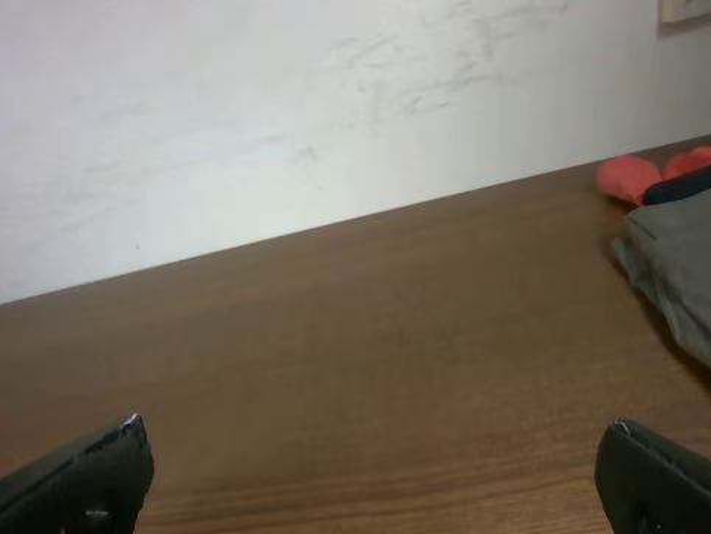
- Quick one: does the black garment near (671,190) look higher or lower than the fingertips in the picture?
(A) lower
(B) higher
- (B)
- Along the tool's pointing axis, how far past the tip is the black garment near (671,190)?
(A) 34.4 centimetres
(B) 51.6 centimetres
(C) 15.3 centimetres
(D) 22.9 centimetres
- (A)
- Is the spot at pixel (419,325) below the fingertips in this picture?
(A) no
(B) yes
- (A)
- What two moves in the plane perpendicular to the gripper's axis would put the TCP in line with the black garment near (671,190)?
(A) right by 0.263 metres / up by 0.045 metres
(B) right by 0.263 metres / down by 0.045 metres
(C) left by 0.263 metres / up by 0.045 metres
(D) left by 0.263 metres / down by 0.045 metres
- (B)
